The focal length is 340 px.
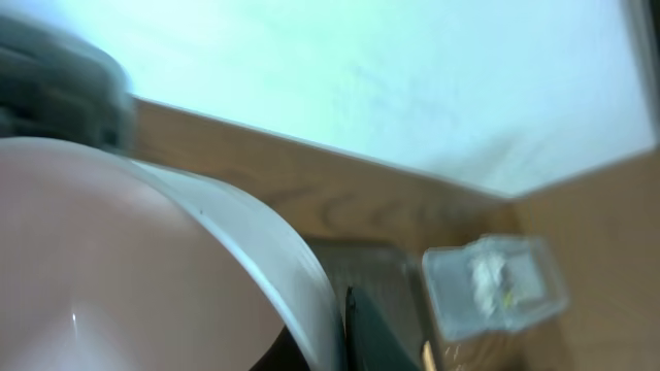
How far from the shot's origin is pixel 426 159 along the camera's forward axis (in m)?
0.60

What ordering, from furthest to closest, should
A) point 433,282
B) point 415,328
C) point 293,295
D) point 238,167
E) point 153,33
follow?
point 433,282, point 415,328, point 238,167, point 153,33, point 293,295

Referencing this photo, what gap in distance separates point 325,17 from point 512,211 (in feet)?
3.02

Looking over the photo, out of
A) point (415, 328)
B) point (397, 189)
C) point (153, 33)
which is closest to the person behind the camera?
point (153, 33)

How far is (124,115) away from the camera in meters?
0.21

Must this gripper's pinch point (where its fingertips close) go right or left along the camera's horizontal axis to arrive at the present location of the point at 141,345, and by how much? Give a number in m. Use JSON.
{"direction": "left", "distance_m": 0.069}

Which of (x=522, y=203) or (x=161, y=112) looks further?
(x=522, y=203)

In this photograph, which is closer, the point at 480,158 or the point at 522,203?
the point at 480,158

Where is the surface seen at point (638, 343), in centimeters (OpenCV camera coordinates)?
(72.4, 37.3, 78.5)

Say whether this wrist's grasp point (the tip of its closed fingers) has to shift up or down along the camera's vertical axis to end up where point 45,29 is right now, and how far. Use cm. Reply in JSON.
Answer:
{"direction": "up", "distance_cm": 12.4}

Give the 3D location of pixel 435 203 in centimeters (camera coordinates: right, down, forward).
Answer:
(20.6, 3.5, 66.6)

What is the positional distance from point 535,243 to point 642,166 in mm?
404

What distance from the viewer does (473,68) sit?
382 millimetres

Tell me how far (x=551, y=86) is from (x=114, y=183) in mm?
520

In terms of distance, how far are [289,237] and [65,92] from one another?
0.21 metres

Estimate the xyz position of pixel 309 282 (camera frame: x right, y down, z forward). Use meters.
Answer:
(-0.006, 0.026, 0.091)

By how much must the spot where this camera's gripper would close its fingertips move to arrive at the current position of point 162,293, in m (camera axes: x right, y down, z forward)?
(-0.060, 0.005, 0.023)

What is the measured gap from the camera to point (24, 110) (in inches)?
9.04

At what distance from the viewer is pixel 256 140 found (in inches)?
15.96

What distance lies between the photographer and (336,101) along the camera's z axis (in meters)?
0.39

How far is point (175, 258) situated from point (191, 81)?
0.813 feet

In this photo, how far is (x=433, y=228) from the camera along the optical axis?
61.8 centimetres

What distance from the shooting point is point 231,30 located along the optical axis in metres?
0.27

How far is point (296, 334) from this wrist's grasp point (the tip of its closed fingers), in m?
0.03

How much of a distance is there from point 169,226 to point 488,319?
0.64 m

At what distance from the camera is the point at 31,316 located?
11.7 centimetres

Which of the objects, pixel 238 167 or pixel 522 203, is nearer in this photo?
pixel 238 167
